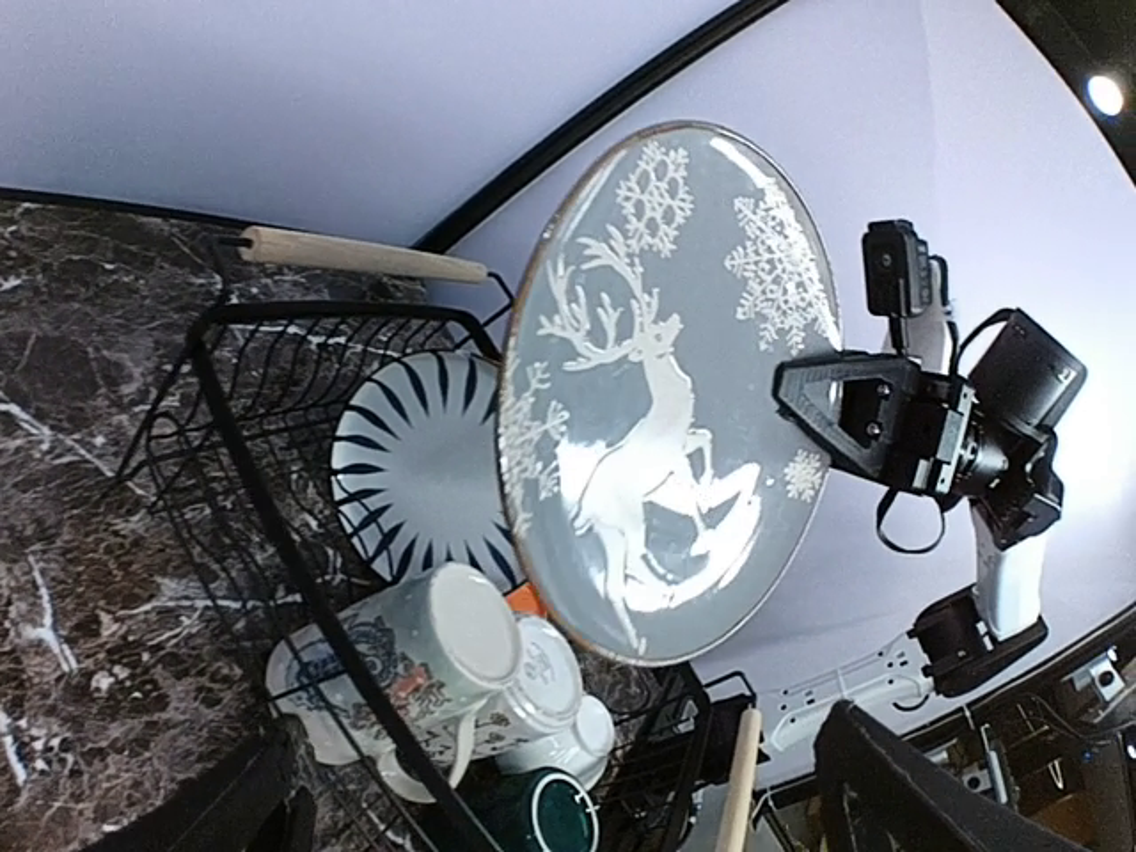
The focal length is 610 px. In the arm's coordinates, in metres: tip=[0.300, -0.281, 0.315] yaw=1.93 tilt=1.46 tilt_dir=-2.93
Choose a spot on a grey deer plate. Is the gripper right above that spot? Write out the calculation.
Grey deer plate: pixel (661, 487)
Going straight down, the gripper lands at: (106, 842)
Gap right in the image ≈ 0.063 m
Gap up in the image ≈ 0.129 m
Image right, in the arm's axes = (cos(yaw), sin(yaw)) = (cos(1.93), sin(1.93)) = (-0.352, 0.936)
Image up, in the arm's axes = (-sin(yaw), cos(yaw)) = (-0.936, -0.352)
Move = gap right · image right + gap up · image up = 0.063 · (-0.352, 0.936) + 0.129 · (-0.936, -0.352) = (-0.143, 0.014) m
New position = tip + move = (0.300, -0.281) + (-0.143, 0.014) = (0.157, -0.267) m
Length of the move = √((-0.143)² + 0.014²) = 0.144 m
Lined up (within 0.02 m)? 0.144 ≥ 0.02, so no
